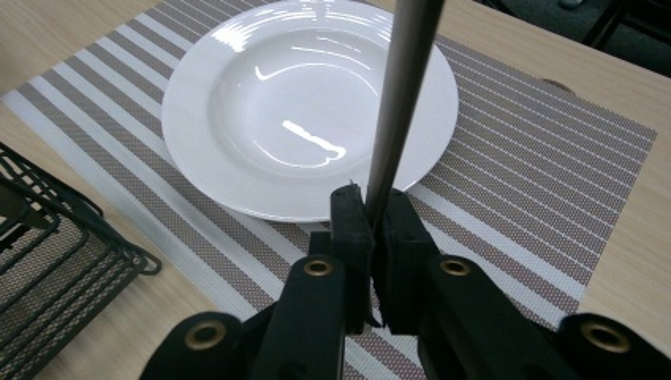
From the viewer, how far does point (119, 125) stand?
282 millimetres

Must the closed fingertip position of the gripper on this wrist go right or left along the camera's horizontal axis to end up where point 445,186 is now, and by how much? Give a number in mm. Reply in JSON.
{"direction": "right", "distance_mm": 71}

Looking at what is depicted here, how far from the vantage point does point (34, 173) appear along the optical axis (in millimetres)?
191

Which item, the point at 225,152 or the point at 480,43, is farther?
the point at 480,43

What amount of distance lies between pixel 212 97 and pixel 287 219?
126 mm

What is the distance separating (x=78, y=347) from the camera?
203 mm

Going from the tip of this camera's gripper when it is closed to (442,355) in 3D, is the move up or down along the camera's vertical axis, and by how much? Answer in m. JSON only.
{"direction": "down", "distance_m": 0.027}

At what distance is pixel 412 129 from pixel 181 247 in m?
0.176

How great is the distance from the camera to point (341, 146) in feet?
0.842

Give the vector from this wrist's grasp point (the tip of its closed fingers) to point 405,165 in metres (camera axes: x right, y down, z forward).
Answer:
(0.036, -0.022, 0.106)

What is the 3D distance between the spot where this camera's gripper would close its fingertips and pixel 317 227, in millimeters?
126

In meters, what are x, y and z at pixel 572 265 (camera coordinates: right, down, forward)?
(0.151, 0.048, 0.218)

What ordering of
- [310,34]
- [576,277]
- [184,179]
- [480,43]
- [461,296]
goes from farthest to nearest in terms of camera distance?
[480,43]
[310,34]
[184,179]
[576,277]
[461,296]

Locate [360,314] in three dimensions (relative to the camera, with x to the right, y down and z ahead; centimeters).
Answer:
(0.6, 2.9, 7.9)

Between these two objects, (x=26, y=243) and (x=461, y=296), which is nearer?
(x=461, y=296)

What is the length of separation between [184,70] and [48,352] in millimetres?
198

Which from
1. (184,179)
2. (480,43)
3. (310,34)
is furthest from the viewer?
(480,43)

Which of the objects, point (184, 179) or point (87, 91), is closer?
point (184, 179)

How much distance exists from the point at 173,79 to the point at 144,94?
0.199 ft

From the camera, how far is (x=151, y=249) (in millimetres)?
231

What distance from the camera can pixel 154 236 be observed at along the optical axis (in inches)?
9.24

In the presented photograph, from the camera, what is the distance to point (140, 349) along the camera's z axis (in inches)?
7.94

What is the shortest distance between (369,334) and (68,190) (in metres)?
0.205

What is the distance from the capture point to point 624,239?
0.225 metres

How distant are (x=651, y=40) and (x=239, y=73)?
158.0 centimetres

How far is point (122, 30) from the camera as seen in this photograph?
1.114ft

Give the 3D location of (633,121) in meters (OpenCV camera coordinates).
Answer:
(0.238, -0.055, 0.272)
